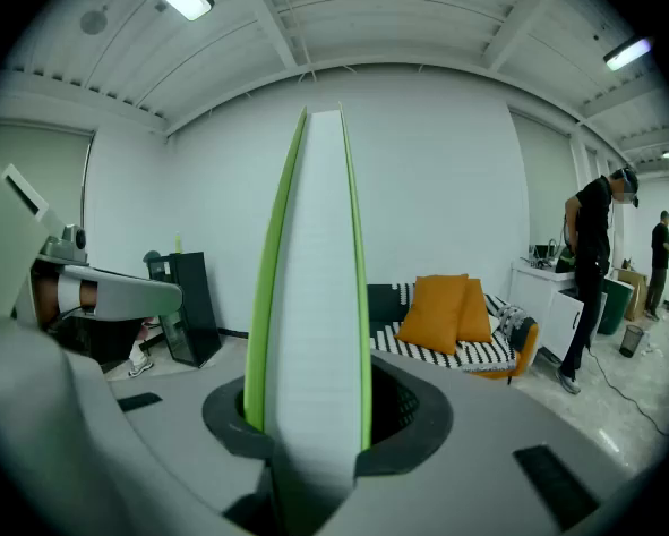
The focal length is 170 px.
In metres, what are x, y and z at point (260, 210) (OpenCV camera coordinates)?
(-0.706, -0.554, 1.506)

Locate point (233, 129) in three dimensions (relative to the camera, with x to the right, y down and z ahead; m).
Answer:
(-1.118, -1.544, 1.403)

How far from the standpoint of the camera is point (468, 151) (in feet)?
3.802

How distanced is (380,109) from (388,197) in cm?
89.9

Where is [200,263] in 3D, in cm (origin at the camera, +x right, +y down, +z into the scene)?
(-129.9, -3.6, 140.1)

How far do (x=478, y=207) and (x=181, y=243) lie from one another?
322.3 centimetres

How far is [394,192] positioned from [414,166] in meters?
0.311

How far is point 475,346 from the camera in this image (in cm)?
85.6

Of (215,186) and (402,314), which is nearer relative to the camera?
(402,314)

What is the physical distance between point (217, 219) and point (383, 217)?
1676mm

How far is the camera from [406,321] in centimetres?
109.6

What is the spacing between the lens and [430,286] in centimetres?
109.8

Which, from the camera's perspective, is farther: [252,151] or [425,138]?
[252,151]

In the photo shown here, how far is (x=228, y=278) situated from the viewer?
165.5 cm

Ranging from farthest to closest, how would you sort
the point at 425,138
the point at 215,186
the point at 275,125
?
the point at 215,186
the point at 275,125
the point at 425,138

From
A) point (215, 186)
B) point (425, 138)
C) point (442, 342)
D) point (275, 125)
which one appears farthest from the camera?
point (215, 186)

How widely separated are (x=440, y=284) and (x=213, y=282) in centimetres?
219.0

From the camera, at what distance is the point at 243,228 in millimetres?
1552

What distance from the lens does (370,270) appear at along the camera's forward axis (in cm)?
143.6

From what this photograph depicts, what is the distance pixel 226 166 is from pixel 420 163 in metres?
1.932

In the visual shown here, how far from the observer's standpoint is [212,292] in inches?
67.40

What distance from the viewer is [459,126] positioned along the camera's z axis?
112.7 centimetres

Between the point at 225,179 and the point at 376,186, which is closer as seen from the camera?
the point at 376,186
